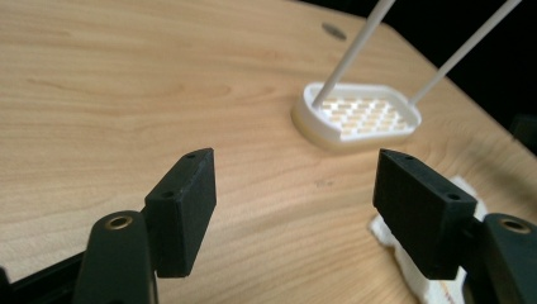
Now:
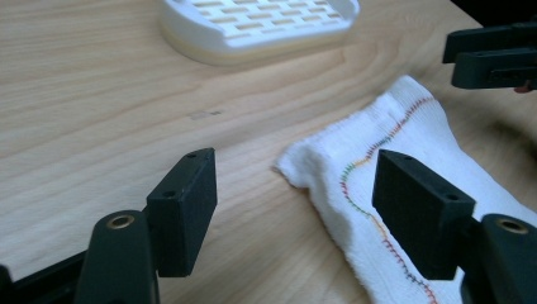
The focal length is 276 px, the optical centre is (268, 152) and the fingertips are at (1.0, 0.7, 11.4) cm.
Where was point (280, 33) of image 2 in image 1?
[369, 133]
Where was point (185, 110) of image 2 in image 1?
[312, 178]
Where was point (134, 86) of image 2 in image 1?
[282, 157]
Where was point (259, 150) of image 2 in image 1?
[356, 213]
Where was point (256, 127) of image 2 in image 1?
[354, 197]
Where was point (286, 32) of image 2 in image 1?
[372, 132]
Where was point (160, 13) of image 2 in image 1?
[293, 107]
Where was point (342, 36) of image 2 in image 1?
[406, 138]
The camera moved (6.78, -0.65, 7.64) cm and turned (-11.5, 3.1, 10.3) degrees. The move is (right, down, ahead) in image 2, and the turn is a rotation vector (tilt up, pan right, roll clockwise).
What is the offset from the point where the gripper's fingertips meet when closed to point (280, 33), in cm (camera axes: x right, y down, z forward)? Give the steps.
In image 1: (369, 133)
Lens distortion: small
Corrected for the turn = (369, 133) rotated by (11.5, -3.1, -10.3) degrees = (346, 60)
Disparity in x = 346 - 280 = 66 px
Pixels from centre = 346 - 268 = 78 px
Depth = (focal length * move right - pixels from centre * move ahead) / disparity = (276 * 6.78 - 78 * 7.64) / 66 = (1871.28 - 595.92) / 66 = 1275.36 / 66 = 19.3 cm
Right of the camera = (x - centre x) * depth / focal length = (280 - 268) * 19.3 / 276 = 0.8 cm
Down from the camera = (y - centre y) * depth / focal length = (33 - 152) * 19.3 / 276 = -8.3 cm
From the fingertips = (right, down, depth) - fingertips = (0.8, -8.3, 19.3) - (1.0, 0.7, 11.4) = (-0.2, -9.0, 7.9) cm
Between the fingers? no
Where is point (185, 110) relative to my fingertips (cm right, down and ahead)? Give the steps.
In image 1: (312, 178)
Lens distortion: small
Corrected for the turn = (312, 178) rotated by (11.5, -3.1, -10.3) degrees = (296, 116)
Disparity in x = 296 - 185 = 111 px
Pixels from centre = 296 - 268 = 28 px
Depth = (focal length * move right - pixels from centre * move ahead) / disparity = (276 * 6.78 - 28 * 7.64) / 111 = (1871.28 - 213.92) / 111 = 1657.36 / 111 = 14.9 cm
Right of the camera = (x - centre x) * depth / focal length = (185 - 268) * 14.9 / 276 = -4.5 cm
Down from the camera = (y - centre y) * depth / focal length = (110 - 152) * 14.9 / 276 = -2.3 cm
From the fingertips = (right, down, depth) - fingertips = (-4.5, -2.3, 14.9) - (1.0, 0.7, 11.4) = (-5.5, -3.0, 3.5) cm
Between the fingers? no
